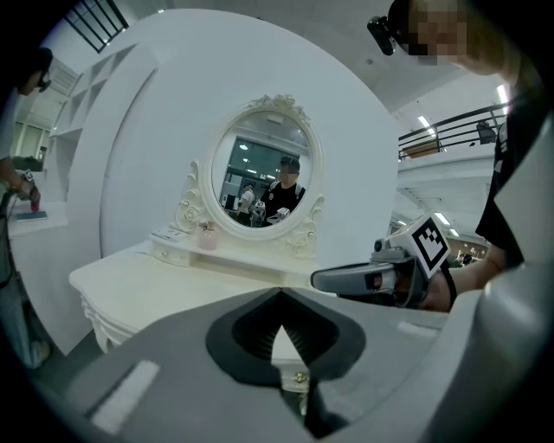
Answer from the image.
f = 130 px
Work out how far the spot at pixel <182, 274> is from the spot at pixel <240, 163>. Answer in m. About 0.510m.
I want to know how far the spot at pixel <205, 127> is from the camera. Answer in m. About 0.484m.
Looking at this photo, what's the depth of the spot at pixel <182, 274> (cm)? About 37.6cm.
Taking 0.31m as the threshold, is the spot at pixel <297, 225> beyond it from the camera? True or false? True.
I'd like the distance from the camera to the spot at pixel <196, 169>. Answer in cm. About 48.4cm.
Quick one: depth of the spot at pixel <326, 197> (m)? About 0.610m.
